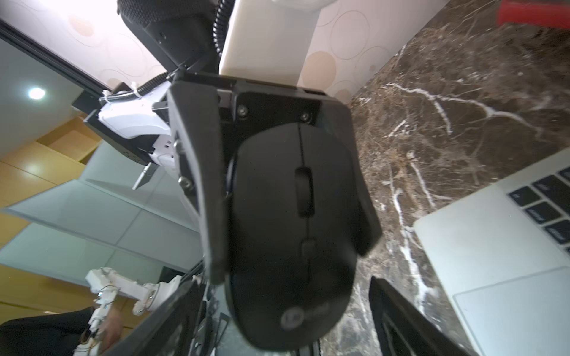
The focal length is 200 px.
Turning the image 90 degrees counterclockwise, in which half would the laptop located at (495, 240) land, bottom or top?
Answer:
top
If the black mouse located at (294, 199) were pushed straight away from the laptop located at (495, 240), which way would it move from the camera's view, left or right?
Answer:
left
